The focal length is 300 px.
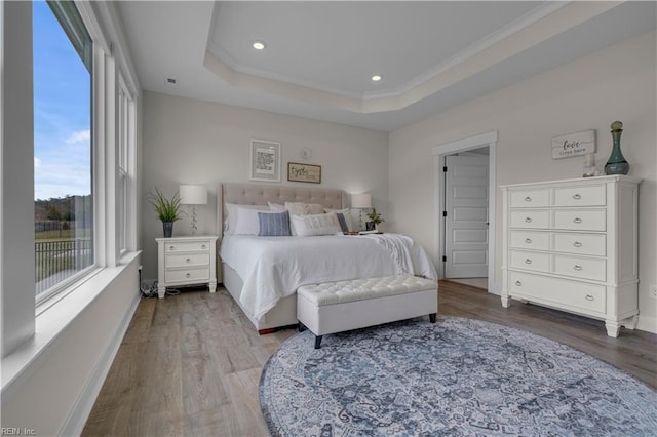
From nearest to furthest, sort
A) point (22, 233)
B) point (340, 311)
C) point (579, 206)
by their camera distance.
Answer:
point (22, 233) → point (340, 311) → point (579, 206)

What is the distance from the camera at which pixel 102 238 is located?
2.27 meters

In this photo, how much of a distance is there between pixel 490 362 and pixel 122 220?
11.4 ft

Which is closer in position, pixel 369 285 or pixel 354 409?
pixel 354 409

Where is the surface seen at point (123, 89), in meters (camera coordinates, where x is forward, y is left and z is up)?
(2.95, 2.01, 1.26)

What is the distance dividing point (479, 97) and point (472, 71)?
76 cm

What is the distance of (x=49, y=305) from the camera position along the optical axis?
54.6 inches

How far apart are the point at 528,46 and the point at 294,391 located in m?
3.57

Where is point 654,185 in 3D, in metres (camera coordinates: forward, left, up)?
(2.58, -2.80, 0.29)

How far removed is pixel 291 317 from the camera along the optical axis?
8.54 ft

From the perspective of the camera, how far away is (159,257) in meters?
3.55

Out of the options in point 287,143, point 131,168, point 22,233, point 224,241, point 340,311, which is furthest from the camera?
point 287,143

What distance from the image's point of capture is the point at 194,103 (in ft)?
13.8

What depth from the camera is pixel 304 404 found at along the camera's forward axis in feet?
5.16

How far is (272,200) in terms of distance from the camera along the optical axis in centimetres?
456

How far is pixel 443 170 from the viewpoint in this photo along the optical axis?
4.74 m

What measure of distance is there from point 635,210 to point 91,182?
14.6 feet

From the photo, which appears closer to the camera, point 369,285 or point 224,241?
point 369,285

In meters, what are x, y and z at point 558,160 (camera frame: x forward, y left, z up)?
(3.25, -2.49, 0.63)

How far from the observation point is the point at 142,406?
154 cm

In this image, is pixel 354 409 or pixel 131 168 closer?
pixel 354 409

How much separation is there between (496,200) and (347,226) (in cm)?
202

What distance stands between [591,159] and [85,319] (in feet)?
13.4
